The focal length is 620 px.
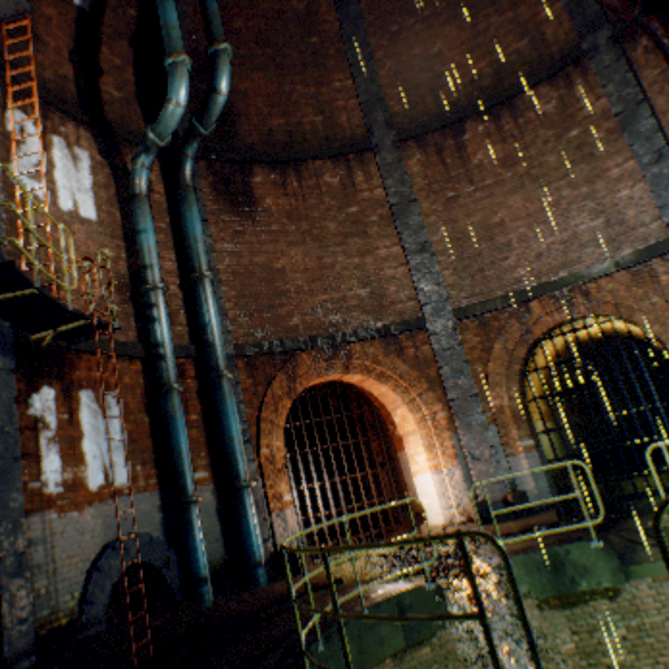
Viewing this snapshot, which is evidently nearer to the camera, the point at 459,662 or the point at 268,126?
the point at 459,662

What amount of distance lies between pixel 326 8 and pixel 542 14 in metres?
5.50

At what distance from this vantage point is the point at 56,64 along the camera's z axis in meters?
11.7

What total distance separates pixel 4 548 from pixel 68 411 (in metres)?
2.69

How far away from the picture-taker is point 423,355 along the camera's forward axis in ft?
49.1

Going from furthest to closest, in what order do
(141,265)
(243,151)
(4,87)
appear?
(243,151) → (141,265) → (4,87)

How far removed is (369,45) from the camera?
53.0ft

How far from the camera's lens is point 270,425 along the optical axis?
520 inches

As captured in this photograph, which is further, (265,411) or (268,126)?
(268,126)

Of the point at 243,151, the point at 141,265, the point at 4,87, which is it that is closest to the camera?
the point at 4,87

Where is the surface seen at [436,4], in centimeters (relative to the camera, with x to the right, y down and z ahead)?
(266, -877, 1588)

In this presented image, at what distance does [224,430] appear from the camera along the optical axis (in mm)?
12089

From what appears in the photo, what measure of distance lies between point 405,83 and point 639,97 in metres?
5.65

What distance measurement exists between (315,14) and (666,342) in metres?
11.7

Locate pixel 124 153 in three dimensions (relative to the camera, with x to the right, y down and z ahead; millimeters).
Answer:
(-4650, -3989, 12868)

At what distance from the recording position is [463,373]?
48.1 feet

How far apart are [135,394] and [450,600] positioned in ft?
20.9

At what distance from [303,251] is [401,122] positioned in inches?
180

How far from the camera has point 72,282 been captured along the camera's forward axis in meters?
10.5

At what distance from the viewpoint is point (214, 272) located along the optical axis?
44.2 feet

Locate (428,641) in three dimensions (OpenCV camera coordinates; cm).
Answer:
(137, 464, 1012)

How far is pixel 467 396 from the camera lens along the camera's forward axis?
47.7 feet

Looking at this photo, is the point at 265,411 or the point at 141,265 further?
the point at 265,411
